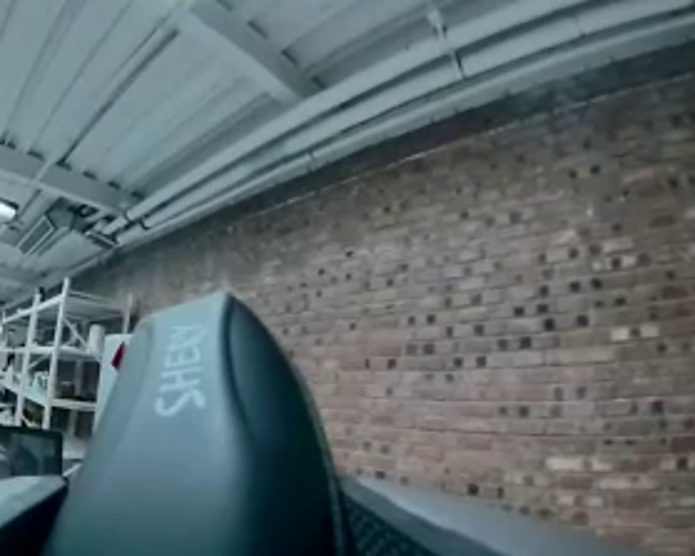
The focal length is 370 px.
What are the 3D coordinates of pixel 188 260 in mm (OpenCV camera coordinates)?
(-1096, -131, 2483)

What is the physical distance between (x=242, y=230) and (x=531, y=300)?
62.91 inches

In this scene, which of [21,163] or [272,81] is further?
[21,163]

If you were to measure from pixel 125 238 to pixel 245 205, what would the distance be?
117.7cm

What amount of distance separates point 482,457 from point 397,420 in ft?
1.151

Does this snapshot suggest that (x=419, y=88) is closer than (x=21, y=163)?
Yes

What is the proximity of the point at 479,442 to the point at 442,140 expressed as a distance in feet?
4.051

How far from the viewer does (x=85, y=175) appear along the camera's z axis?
2.376 meters

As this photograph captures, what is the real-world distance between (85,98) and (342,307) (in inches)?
72.77

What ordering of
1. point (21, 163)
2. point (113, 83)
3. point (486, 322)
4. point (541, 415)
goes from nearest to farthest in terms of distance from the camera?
point (541, 415) → point (486, 322) → point (113, 83) → point (21, 163)

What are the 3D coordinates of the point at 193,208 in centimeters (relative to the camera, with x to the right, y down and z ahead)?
(-98.0, -47.2, 230.9)

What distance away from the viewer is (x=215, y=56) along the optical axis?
5.425ft

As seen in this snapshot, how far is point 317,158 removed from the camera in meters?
1.958

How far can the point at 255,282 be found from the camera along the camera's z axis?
6.884 feet

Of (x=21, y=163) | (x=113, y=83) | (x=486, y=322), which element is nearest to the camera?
(x=486, y=322)

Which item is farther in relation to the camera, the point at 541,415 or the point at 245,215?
the point at 245,215

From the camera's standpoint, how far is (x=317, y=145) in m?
1.868

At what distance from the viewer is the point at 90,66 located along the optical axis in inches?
58.83

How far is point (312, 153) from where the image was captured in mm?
1913

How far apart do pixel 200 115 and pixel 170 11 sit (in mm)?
902

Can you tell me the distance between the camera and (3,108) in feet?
5.092

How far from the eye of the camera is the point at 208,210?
8.156ft

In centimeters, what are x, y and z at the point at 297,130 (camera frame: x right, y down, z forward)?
(-21.0, -71.1, 178.6)
